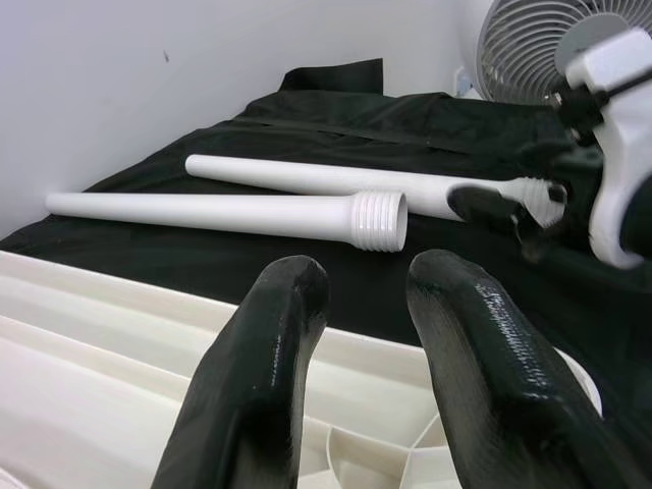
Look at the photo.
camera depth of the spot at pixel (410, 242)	32.5 cm
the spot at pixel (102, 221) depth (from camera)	42.5 cm
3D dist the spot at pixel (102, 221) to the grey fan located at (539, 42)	51.4 cm
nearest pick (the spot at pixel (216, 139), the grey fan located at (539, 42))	the grey fan located at (539, 42)
